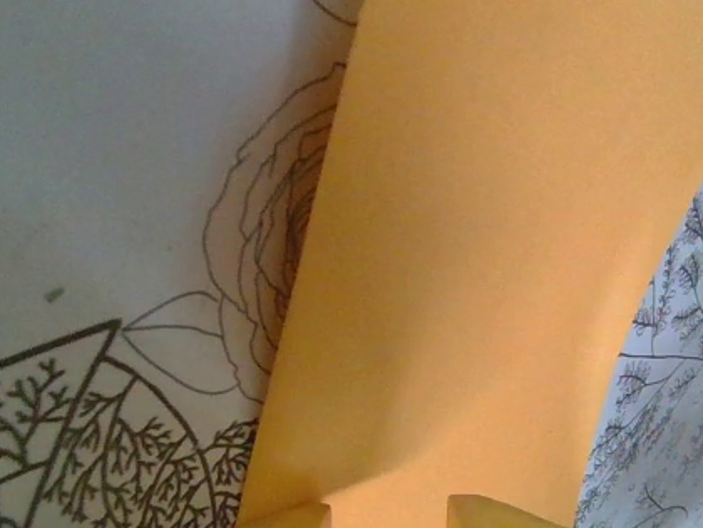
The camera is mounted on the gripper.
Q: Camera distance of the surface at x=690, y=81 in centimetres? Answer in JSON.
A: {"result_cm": 12.0}
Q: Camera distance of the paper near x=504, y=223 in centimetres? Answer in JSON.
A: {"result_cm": 9.6}
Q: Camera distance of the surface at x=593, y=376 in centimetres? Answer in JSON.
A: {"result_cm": 13.8}
